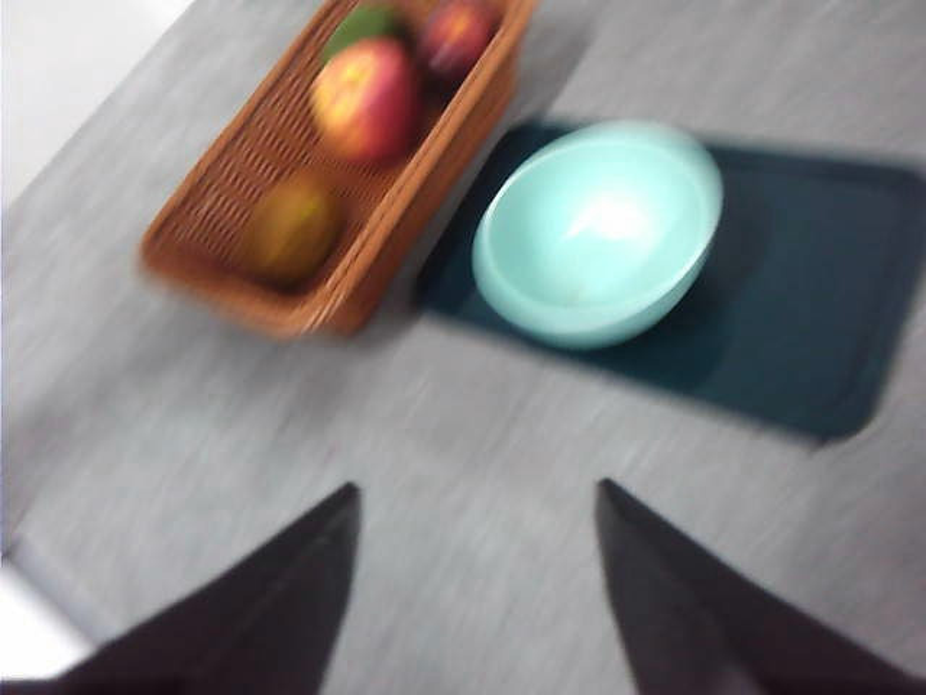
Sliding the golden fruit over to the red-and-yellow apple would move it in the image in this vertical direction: up.
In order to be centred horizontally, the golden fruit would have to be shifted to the right.
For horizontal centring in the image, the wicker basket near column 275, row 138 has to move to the right.
